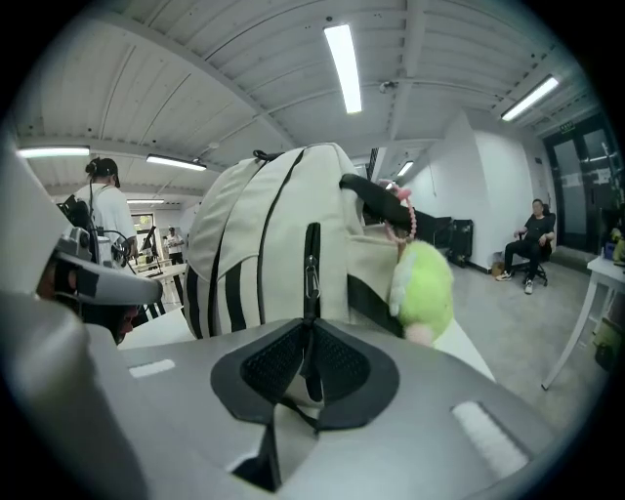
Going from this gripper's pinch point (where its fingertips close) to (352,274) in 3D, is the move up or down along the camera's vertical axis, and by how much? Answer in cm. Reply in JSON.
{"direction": "up", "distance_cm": 2.9}

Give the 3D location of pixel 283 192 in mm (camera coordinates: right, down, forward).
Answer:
(-35, -70, 178)

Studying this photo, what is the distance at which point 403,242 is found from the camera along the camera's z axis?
0.447 ft

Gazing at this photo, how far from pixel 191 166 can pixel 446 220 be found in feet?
17.23

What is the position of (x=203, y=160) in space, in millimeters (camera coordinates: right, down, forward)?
(-2416, -1963, 2579)

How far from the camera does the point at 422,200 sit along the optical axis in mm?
3556

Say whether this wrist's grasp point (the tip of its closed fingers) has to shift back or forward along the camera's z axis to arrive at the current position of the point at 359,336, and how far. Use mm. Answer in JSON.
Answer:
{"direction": "back", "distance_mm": 30}

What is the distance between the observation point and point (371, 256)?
13.3 centimetres

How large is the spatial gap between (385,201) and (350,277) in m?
0.09

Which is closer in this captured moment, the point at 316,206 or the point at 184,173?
the point at 316,206

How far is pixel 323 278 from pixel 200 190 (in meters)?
5.57

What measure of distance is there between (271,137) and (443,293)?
3292mm

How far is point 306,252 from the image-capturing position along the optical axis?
0.437 feet

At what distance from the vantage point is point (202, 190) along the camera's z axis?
4.00m

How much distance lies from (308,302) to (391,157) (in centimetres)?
443.7

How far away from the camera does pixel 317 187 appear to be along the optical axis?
16.7 cm

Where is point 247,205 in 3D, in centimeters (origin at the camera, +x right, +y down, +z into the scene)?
(-8.3, -5.5, 17.9)

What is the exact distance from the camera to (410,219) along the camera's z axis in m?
0.13

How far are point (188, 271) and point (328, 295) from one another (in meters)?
0.20

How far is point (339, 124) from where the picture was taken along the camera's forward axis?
2263 millimetres

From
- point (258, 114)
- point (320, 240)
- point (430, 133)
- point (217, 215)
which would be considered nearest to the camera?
point (320, 240)

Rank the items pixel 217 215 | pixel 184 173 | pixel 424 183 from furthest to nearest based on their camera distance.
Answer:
pixel 424 183
pixel 184 173
pixel 217 215

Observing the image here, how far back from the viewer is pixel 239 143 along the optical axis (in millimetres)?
2362

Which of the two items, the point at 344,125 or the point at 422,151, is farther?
the point at 422,151

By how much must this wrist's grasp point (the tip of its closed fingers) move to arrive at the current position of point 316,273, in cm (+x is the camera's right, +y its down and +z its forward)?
(1.2, -3.1, 1.9)

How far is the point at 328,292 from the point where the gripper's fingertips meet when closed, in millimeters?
31

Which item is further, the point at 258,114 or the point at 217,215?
the point at 258,114
